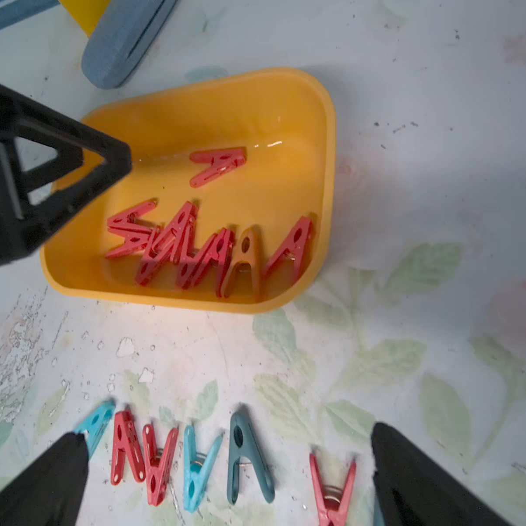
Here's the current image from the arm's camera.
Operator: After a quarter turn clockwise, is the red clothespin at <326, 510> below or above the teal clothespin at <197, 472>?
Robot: below
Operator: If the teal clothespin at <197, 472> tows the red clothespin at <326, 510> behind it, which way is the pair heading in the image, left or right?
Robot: left
